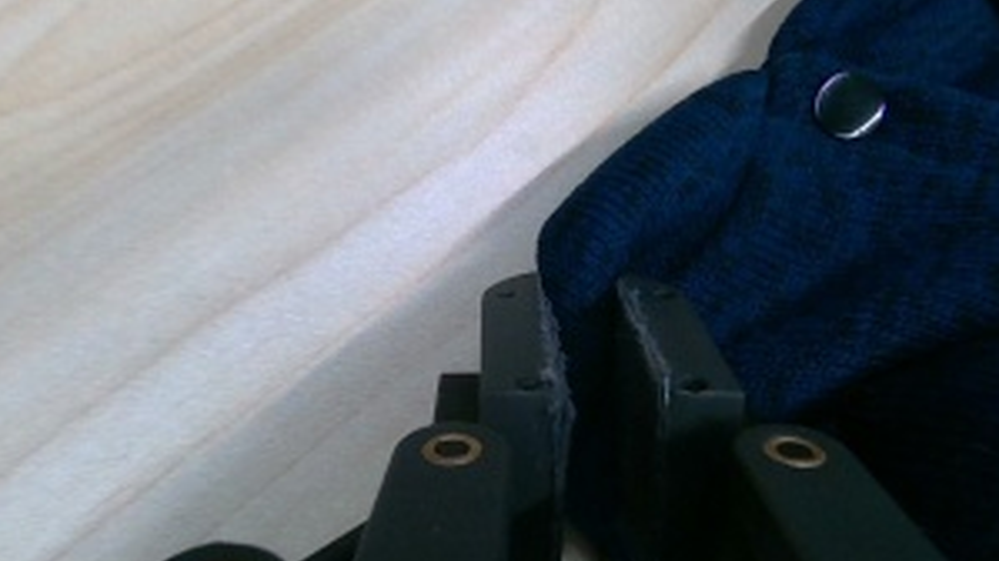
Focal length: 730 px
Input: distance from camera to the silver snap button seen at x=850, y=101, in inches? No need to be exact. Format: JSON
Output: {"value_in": 5}
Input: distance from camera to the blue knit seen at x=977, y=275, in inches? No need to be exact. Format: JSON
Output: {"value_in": 4}
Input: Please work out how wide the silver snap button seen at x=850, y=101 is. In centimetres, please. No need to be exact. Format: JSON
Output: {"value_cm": 1}
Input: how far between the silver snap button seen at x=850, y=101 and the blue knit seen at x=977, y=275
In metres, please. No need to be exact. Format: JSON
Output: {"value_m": 0.04}
